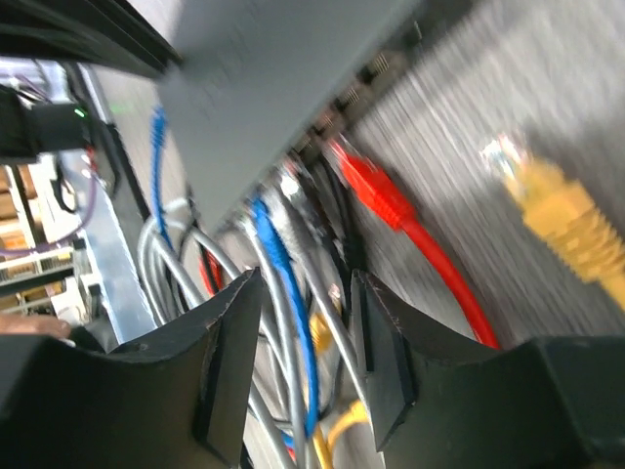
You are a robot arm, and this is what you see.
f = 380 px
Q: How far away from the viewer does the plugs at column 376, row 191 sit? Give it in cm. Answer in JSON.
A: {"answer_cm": 13.7}
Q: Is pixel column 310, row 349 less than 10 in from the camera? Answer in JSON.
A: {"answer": true}
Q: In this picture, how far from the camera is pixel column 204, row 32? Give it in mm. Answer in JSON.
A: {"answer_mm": 168}
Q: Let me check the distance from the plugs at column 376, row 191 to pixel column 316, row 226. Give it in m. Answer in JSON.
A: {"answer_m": 0.031}
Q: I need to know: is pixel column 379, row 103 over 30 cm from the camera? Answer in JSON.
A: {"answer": false}
